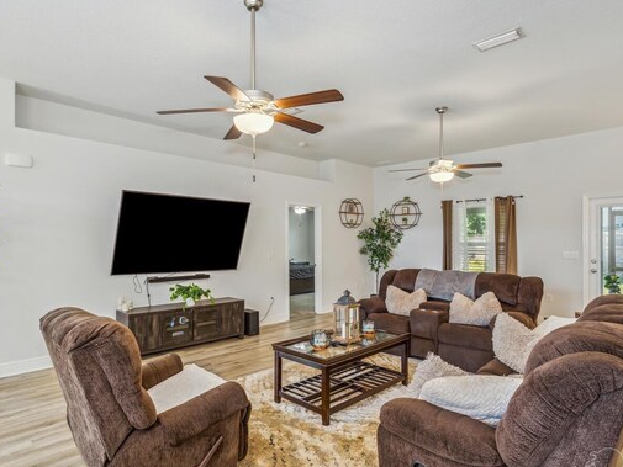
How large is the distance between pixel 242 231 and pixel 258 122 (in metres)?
3.06

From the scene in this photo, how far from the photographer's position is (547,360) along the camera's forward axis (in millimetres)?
1602

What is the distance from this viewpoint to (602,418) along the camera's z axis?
1343mm

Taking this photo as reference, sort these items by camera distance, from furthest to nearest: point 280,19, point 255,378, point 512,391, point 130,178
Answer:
point 130,178, point 255,378, point 280,19, point 512,391

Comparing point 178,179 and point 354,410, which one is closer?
point 354,410

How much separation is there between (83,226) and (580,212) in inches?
270

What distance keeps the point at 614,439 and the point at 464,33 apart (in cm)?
283

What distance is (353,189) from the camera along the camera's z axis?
25.8ft

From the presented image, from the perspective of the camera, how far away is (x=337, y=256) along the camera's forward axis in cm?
745

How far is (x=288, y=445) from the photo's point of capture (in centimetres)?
251

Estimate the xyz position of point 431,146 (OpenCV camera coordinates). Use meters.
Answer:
(1.97, -1.45, 6.63)

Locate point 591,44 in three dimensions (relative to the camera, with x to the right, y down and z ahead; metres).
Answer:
(2.26, -1.53, 3.35)

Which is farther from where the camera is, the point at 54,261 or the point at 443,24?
the point at 54,261

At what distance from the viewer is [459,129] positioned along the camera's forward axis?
572cm

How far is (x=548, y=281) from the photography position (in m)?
6.36

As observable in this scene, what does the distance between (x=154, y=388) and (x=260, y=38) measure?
8.72 ft

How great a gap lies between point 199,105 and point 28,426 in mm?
3450

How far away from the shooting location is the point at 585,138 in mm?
6057

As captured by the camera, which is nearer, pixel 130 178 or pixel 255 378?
pixel 255 378

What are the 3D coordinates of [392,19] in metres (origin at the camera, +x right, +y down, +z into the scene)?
(0.58, -1.54, 2.86)

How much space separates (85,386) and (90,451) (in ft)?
1.74

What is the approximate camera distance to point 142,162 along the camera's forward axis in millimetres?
4742

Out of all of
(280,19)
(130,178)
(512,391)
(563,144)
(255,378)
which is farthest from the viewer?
(563,144)
